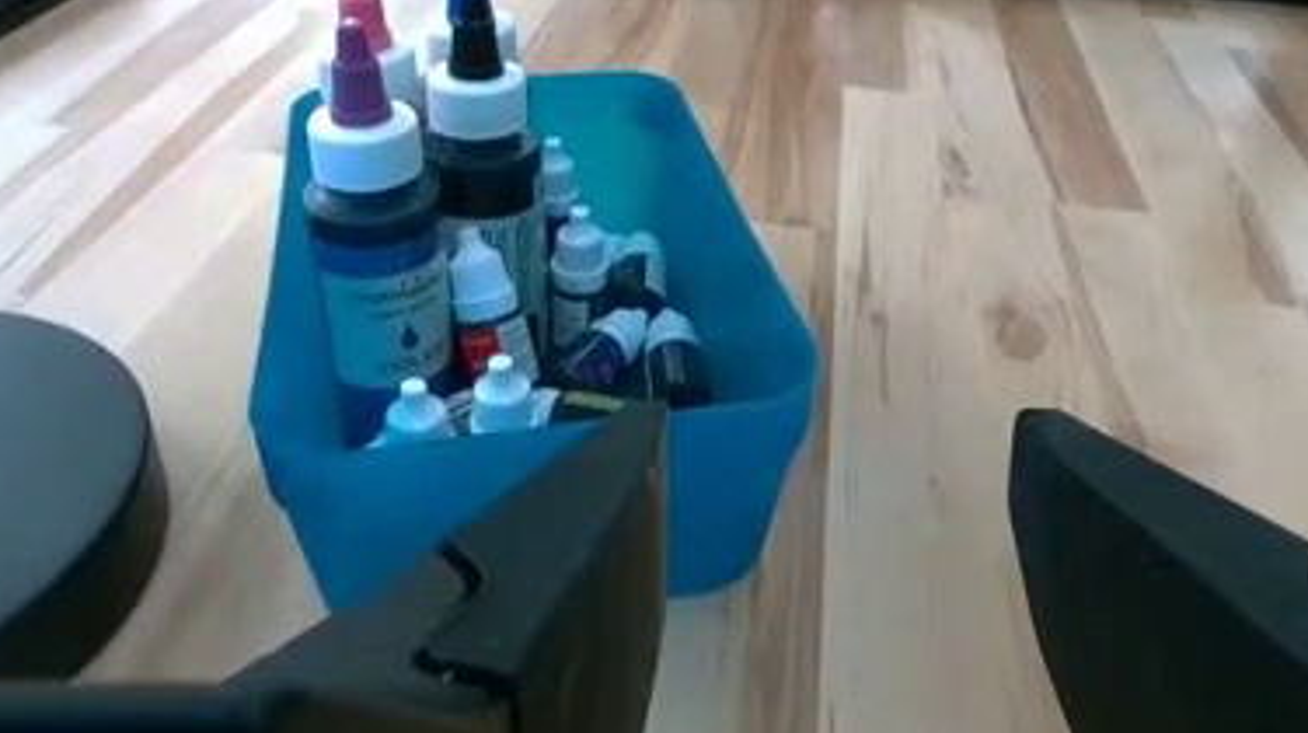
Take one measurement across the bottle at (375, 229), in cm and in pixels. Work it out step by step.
True size: about 3.1 cm
Edges: (311, 240), (438, 219)
Apparent size = sqrt((438 - 311)^2 + (240 - 219)^2) = 129 px
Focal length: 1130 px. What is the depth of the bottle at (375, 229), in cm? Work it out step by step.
Distance = focal length * true size / apparent size = 1130 * 3.1 / 129 = 27.2 cm
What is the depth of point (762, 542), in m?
0.288
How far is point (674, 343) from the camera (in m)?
0.317
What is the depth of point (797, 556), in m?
0.304
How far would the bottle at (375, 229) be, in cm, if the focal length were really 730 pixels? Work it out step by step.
Distance = focal length * true size / apparent size = 730 * 3.1 / 129 = 17.5 cm
